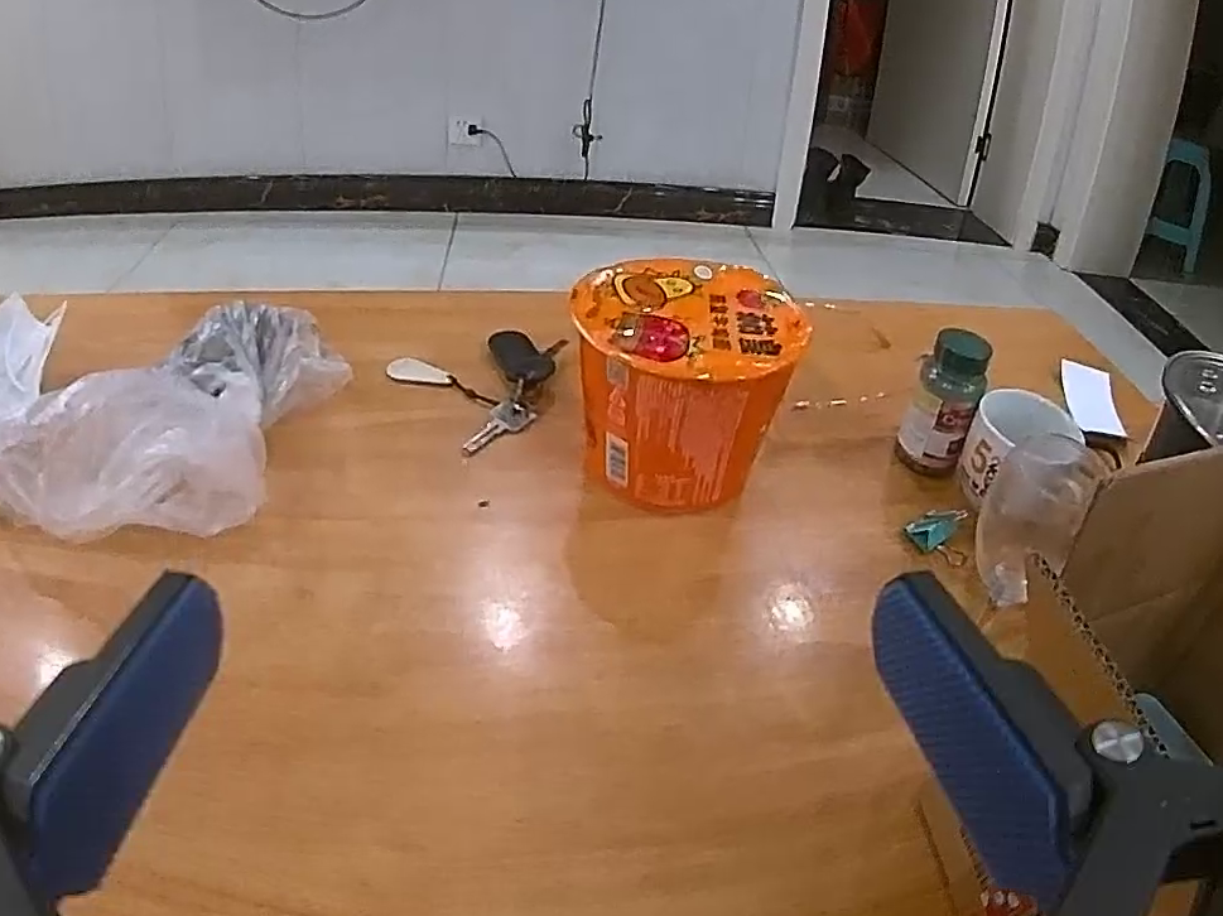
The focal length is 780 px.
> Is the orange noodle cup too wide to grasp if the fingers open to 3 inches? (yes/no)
Yes.
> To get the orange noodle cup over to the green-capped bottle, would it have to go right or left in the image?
Right.
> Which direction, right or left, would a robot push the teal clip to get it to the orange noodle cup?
Left.
